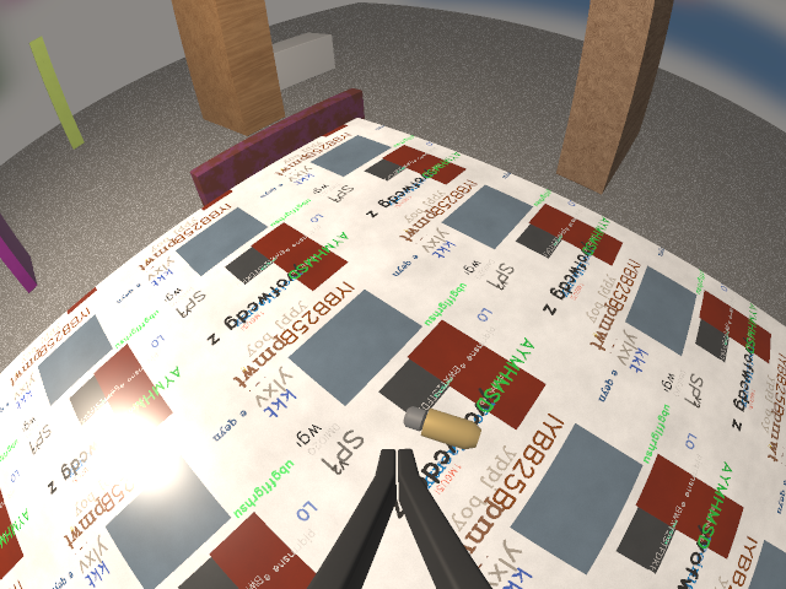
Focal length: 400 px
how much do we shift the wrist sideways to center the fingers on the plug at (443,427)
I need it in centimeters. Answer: right 3.0 centimeters
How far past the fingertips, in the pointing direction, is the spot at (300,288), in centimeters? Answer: 19.1 centimeters
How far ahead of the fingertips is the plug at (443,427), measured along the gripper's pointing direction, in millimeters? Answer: 69 millimeters
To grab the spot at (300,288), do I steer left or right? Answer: left
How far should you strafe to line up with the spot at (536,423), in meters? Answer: right 0.098 meters
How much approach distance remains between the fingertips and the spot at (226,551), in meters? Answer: 0.014 meters
